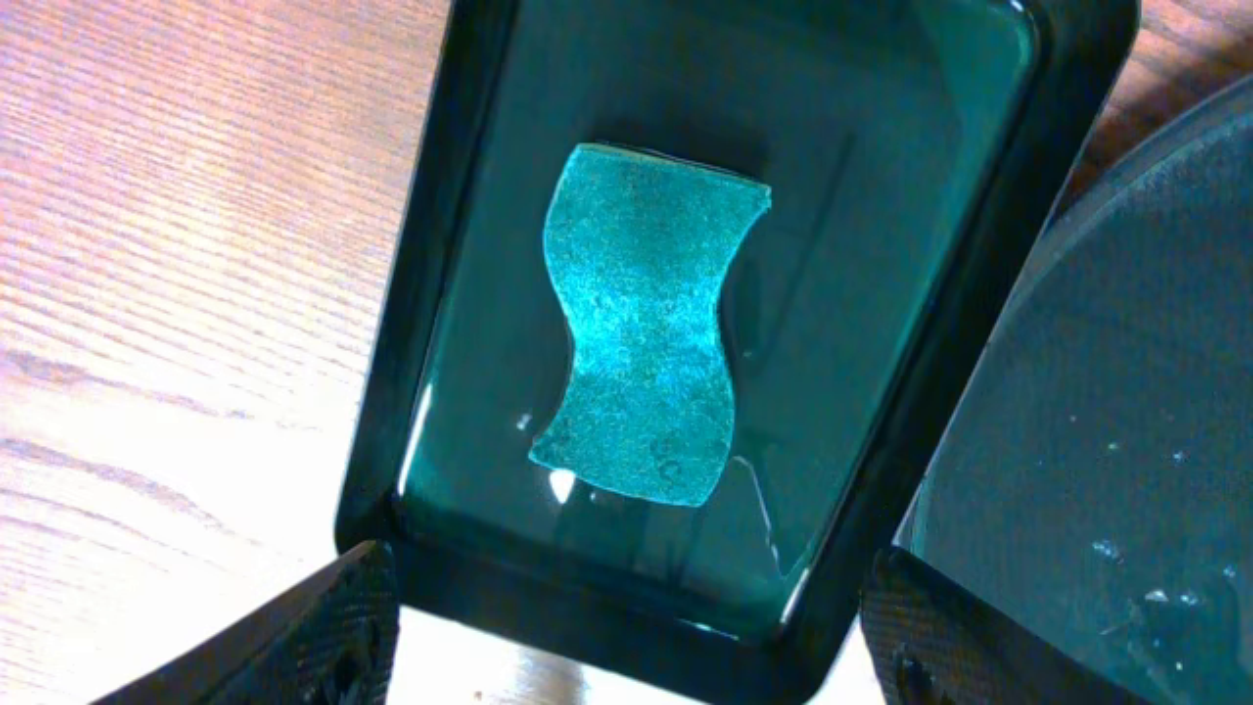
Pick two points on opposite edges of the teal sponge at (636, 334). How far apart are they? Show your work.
Actual size ≈ 11.8 cm
Edge pixels: (612, 491), (665, 158)
Apparent size = √((665 - 612)² + (491 - 158)²) = 337 px
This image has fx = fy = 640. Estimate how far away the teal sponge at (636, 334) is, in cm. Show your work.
Distance from the camera = focal length · actual size / apparent size = 640 · 11.8 / 337 = 22.4 cm
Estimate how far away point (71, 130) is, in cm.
24.1
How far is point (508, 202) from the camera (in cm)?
23.3
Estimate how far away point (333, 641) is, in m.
0.078
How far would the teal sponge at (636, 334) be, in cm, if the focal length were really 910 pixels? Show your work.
Distance from the camera = focal length · actual size / apparent size = 910 · 11.8 / 337 = 31.9 cm
